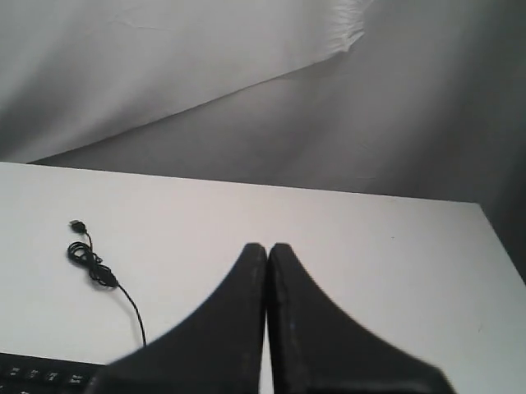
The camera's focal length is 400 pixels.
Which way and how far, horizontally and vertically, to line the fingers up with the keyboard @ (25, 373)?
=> 0.224 m to the left, then 0.232 m down.
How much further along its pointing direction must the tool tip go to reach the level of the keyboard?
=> About 0.199 m.
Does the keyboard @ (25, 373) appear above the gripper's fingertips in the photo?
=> No.
